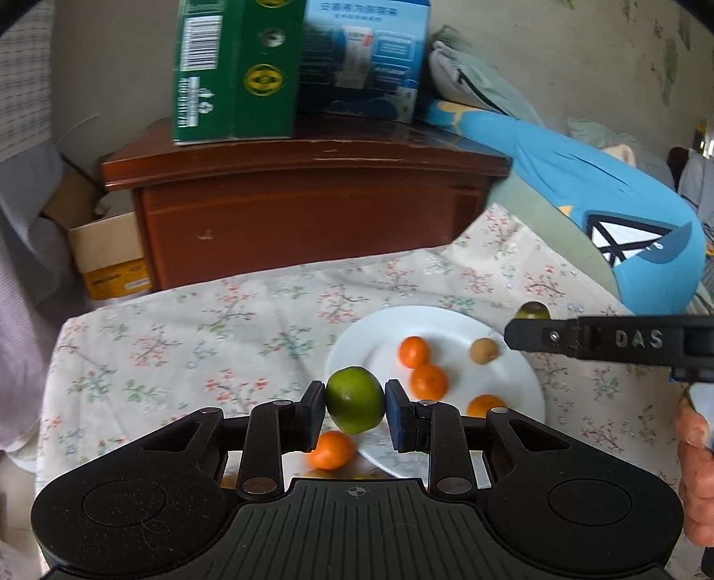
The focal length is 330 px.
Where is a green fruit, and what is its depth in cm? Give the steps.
Location: (353, 393)
Endpoints: (342, 369), (367, 429)
Span in pixels = sqrt((367 - 342)**2 + (429 - 369)**2) = 65 px
Real span ~ 3.0 cm
Distance = focal length * real span / span in pixels = 330 * 3.0 / 65 = 15.2 cm
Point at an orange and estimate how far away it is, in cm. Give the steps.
Location: (413, 349)
Endpoints: (399, 358), (428, 345)
Span in pixels = sqrt((428 - 399)**2 + (358 - 345)**2) = 32 px
Real span ~ 2.9 cm
Distance = focal length * real span / span in pixels = 330 * 2.9 / 32 = 29.9 cm
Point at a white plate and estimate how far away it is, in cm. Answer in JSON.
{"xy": [370, 343], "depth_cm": 32.2}
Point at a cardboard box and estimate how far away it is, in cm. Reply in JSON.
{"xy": [363, 49], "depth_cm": 43.7}
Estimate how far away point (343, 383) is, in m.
0.148
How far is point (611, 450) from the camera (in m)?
0.245
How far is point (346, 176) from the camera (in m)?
0.345
